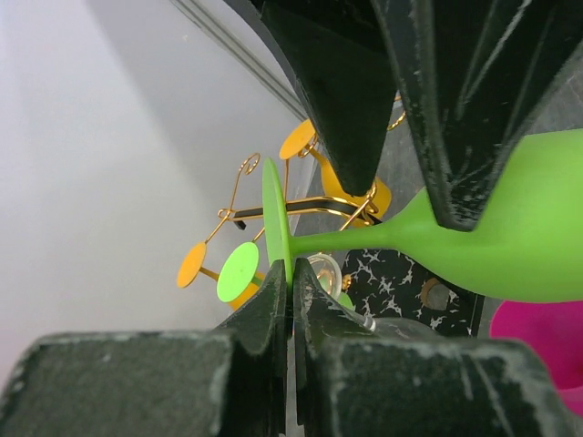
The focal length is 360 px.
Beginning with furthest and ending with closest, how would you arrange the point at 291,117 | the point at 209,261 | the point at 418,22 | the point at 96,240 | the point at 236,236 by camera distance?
the point at 291,117 > the point at 236,236 > the point at 209,261 > the point at 96,240 > the point at 418,22

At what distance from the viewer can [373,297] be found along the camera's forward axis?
60.2 centimetres

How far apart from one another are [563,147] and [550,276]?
48 millimetres

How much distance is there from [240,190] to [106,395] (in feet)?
2.653

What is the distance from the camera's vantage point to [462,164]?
100mm

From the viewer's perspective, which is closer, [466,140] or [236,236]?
[466,140]

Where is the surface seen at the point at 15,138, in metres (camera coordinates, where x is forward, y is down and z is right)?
(0.556, -0.125, -0.446)

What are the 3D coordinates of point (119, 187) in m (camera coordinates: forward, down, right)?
(0.649, -0.057, -0.325)

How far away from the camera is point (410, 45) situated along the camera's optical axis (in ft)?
0.276

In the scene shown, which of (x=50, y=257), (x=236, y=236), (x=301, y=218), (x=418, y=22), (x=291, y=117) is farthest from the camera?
(x=291, y=117)

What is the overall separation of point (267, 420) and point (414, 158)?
726 mm

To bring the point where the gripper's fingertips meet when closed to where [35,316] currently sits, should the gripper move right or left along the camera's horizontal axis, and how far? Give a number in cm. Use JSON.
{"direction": "left", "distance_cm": 39.8}

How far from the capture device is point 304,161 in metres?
1.011

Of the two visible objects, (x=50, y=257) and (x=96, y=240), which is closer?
(x=50, y=257)

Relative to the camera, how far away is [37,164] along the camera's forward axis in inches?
22.47

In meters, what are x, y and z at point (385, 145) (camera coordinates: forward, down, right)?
(0.816, -0.167, 0.204)

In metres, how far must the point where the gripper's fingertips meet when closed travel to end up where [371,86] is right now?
0.085

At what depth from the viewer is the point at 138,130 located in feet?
2.264

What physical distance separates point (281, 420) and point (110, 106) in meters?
0.732

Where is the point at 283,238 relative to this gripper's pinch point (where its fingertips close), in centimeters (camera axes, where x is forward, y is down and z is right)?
(-0.5, -1.1, -0.3)

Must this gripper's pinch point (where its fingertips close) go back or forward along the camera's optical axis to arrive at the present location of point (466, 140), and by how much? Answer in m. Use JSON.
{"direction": "back", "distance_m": 0.053}

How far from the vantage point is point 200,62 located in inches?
32.42

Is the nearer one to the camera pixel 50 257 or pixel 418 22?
pixel 418 22

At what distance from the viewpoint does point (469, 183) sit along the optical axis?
4.06 inches

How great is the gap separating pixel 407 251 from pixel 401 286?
0.444 meters

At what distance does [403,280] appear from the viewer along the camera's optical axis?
57.6 centimetres

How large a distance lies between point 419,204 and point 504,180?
3.3 cm
